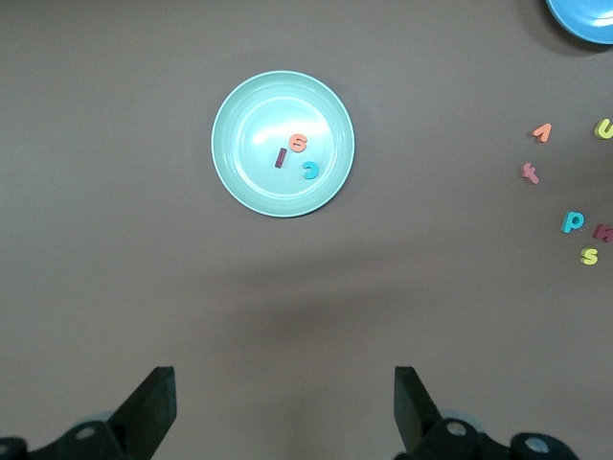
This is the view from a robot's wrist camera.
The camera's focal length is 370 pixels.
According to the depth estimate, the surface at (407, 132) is 0.53m from the camera.
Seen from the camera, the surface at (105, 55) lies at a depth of 0.52m.
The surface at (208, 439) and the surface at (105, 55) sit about 0.61m from each other.
